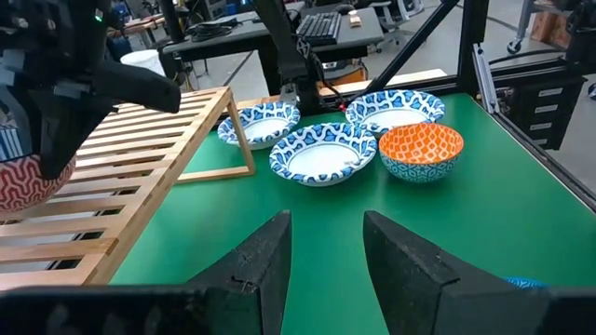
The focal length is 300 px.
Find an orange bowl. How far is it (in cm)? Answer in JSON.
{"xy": [421, 152], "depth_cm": 49.6}
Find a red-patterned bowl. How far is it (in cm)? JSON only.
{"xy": [22, 186], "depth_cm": 23.2}
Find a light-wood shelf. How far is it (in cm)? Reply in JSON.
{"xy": [130, 177], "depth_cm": 30.5}
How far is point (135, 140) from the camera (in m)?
0.38
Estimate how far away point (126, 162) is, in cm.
33.4
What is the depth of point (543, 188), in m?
0.41
